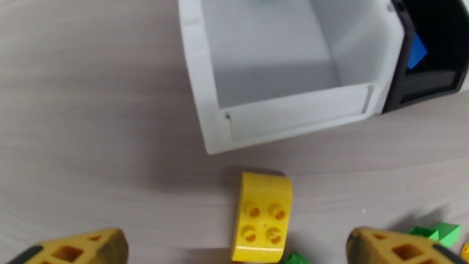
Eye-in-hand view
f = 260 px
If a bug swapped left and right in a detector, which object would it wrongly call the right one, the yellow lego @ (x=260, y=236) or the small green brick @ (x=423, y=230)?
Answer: the yellow lego
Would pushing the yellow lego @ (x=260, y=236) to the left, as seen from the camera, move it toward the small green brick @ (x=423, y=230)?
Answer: no
